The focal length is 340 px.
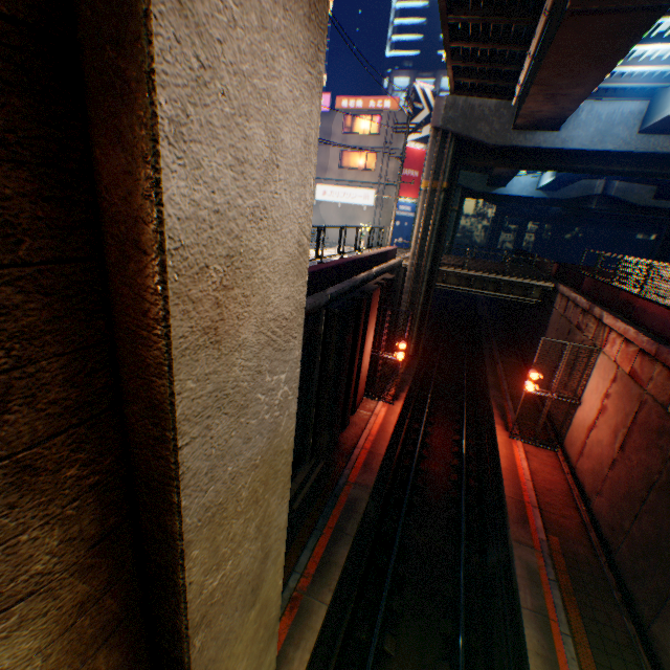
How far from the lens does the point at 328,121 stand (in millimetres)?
31734

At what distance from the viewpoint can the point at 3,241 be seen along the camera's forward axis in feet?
4.06

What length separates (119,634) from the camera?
225 cm

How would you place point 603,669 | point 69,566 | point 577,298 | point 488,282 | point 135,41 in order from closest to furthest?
point 135,41
point 69,566
point 603,669
point 577,298
point 488,282

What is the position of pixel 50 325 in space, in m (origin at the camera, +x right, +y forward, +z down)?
(-1.22, 1.44, -0.04)

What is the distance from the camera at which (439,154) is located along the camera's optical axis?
19.3m

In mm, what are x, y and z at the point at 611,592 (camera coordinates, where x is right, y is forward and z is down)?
(7523, 9102, 6983)

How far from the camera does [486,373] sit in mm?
22562

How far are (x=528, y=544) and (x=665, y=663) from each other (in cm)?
330

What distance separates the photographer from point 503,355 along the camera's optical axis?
25797 mm

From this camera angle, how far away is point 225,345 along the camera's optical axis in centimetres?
201

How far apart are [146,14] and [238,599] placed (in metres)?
3.97

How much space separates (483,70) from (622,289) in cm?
1156

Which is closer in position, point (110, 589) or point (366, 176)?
point (110, 589)

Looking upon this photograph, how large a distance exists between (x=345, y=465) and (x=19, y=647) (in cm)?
1161

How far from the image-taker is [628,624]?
8.31 meters

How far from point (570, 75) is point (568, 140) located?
6.88 m

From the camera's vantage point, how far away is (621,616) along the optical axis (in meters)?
8.53

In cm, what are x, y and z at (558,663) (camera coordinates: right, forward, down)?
(497, 745, 730)

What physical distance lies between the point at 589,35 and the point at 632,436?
442 inches

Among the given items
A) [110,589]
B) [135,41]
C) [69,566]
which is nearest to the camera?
[135,41]

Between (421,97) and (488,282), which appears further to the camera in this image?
(421,97)

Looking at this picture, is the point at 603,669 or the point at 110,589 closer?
the point at 110,589
